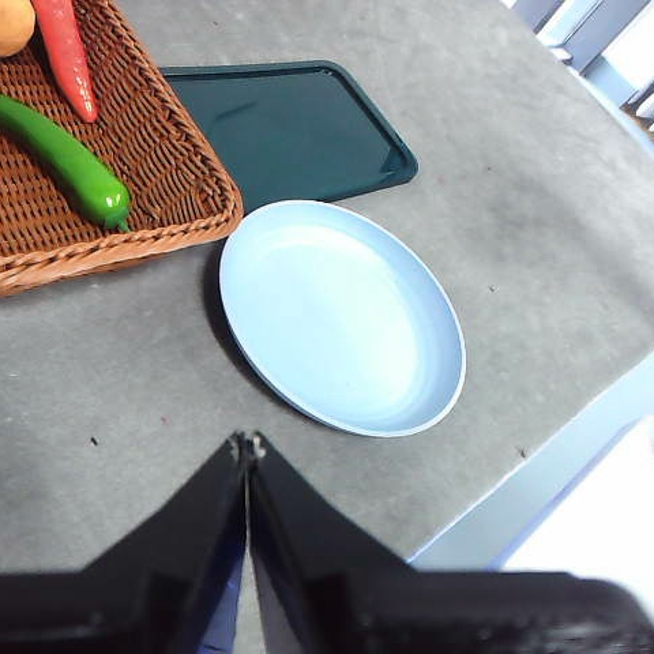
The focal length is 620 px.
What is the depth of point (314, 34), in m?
0.678
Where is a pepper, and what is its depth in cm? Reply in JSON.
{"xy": [34, 132], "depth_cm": 39.2}
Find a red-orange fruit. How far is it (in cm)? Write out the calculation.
Position in the image: (67, 56)
Edge pixels: (49, 64), (84, 55)
Apparent span = √((84 - 49)² + (64 - 55)²) = 36 px
Physical span ≈ 2.6 cm
Depth = focal length × physical span / apparent span = 620 × 2.6 / 36 = 44.8 cm
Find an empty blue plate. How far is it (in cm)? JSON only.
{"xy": [339, 314], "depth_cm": 47.0}
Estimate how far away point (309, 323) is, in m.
0.451
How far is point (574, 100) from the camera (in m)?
0.875
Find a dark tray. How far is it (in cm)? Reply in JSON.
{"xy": [292, 130], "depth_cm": 56.5}
